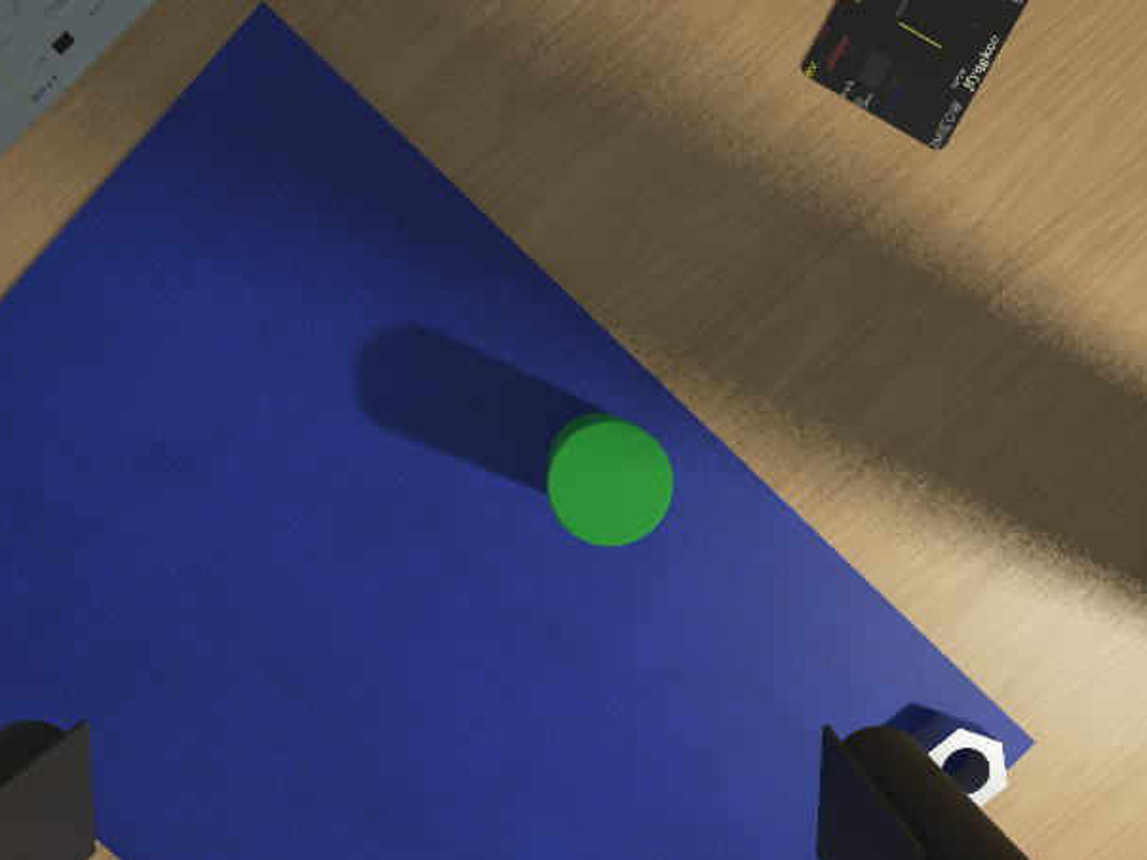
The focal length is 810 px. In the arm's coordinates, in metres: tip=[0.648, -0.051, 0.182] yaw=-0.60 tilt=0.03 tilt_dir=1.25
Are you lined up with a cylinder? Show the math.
Cylinder: at (607, 480)
Spot straight below the gripper: (523, 519)
Gap right in the image ~ 0.023 m
Gap up in the image ~ 0.021 m
Image right, in the arm's axes = (cos(yaw), sin(yaw)) = (cos(-0.60), sin(-0.60)) = (0.825, -0.565)
Image up, in the arm's axes = (-sin(yaw), cos(yaw)) = (0.565, 0.825)
Move = gap right * image right + gap up * image up = 0.023 * (0.825, -0.565) + 0.021 * (0.565, 0.825) = (0.031, 0.004) m
New position = tip + move = (0.648, -0.051) + (0.031, 0.004) = (0.679, -0.047) m
Distance to move = sqrt(0.031**2 + 0.004**2) = 0.031 m
Lined up (within 0.02 m)? 0.031 >= 0.02, so no
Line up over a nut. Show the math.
Nut: at (980, 758)
Spot straight below the gripper: (523, 519)
Gap right in the image ~ 0.156 m
Gap up in the image ~ -0.079 m
Image right, in the arm's axes = (cos(yaw), sin(yaw)) = (cos(-0.60), sin(-0.60)) = (0.825, -0.565)
Image up, in the arm's axes = (-sin(yaw), cos(yaw)) = (0.565, 0.825)
Move = gap right * image right + gap up * image up = 0.156 * (0.825, -0.565) + (-0.079) * (0.565, 0.825) = (0.084, -0.153) m
New position = tip + move = (0.648, -0.051) + (0.084, -0.153) = (0.732, -0.204) m
Distance to move = sqrt(0.084**2 + (-0.153)**2) = 0.175 m
Already lined up (within 0.02 m)? 0.175 >= 0.02, so no
